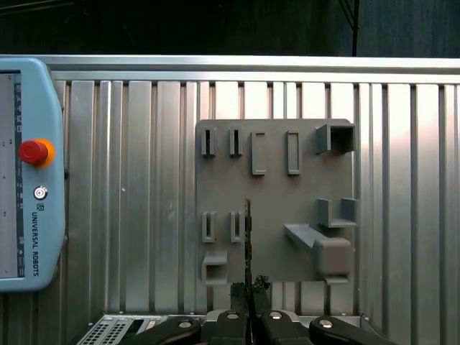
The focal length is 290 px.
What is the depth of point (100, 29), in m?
1.208
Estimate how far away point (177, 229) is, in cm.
38.4
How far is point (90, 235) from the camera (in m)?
0.384
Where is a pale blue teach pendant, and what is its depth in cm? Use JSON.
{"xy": [28, 216], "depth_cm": 35.0}
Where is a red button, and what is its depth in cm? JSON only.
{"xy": [33, 152], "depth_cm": 33.2}
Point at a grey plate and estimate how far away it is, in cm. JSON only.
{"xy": [277, 195], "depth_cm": 37.9}
